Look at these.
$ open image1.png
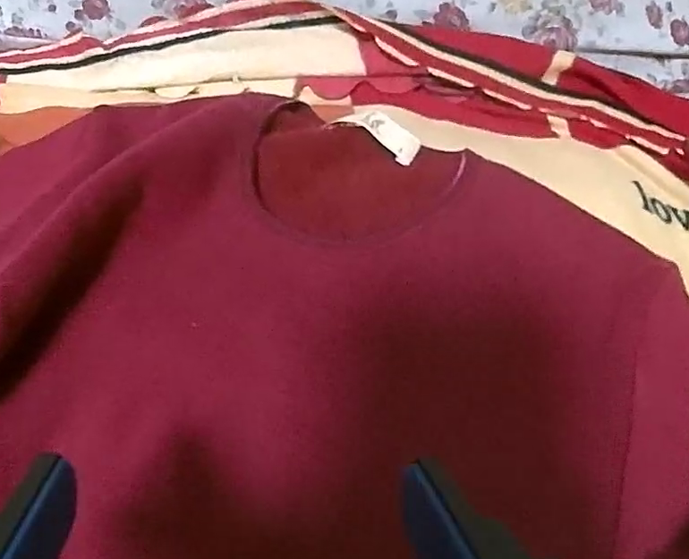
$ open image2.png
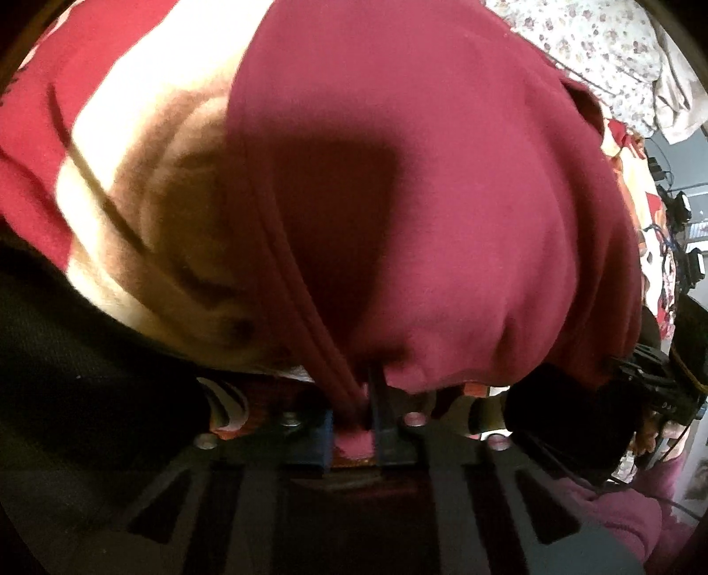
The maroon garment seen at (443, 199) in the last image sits 3 inches from the camera.
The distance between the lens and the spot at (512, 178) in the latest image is 4 inches.
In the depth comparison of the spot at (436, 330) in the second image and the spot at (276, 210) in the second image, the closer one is the spot at (276, 210) in the second image.
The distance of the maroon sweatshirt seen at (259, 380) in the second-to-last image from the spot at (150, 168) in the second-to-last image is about 4 inches.
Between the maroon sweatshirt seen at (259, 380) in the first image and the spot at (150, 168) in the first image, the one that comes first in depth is the maroon sweatshirt seen at (259, 380) in the first image.
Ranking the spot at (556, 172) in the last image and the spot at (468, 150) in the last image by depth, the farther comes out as the spot at (556, 172) in the last image.
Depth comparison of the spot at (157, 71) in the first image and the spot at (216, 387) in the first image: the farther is the spot at (157, 71) in the first image.
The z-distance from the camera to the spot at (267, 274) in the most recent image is 3 inches.
